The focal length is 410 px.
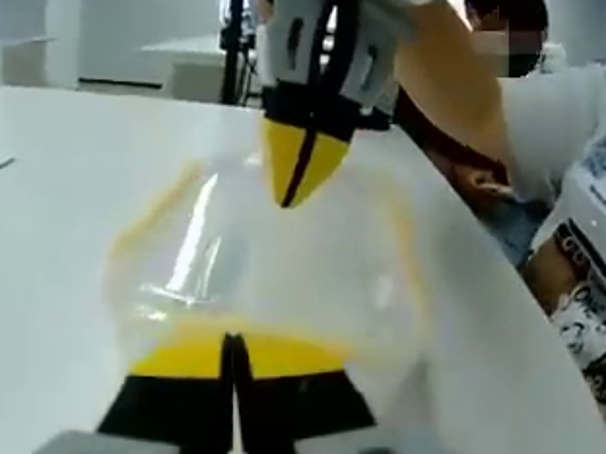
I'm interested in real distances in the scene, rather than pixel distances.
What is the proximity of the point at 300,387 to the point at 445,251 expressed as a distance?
32.3 cm

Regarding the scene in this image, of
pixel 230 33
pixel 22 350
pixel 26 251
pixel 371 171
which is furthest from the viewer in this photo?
pixel 230 33

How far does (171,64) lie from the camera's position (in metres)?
2.107

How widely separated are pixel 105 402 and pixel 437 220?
0.370 m

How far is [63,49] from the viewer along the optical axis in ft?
12.026

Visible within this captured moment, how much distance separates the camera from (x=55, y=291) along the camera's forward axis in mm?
246

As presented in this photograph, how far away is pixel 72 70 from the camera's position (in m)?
3.940

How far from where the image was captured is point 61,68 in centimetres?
370.5

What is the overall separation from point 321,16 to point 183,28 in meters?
4.844

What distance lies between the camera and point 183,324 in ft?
0.820

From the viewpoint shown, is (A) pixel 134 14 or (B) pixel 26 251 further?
(A) pixel 134 14

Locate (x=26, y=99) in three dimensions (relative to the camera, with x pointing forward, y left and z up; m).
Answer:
(0.701, 0.591, 0.254)

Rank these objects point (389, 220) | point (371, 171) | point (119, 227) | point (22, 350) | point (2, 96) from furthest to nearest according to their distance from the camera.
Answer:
point (2, 96) > point (371, 171) > point (389, 220) > point (119, 227) > point (22, 350)

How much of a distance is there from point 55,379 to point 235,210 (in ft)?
0.824

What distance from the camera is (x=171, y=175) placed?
457mm

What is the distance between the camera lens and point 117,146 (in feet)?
1.707

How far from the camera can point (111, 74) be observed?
4.443m

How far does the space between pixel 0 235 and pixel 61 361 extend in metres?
0.163

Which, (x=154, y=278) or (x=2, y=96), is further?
(x=2, y=96)

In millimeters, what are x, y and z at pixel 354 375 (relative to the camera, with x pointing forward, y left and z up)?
(234, -33, -89)

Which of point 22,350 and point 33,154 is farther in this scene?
point 33,154

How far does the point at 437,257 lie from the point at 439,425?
0.629 feet

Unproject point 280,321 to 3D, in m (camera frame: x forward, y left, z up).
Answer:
(0.269, 0.013, -0.063)
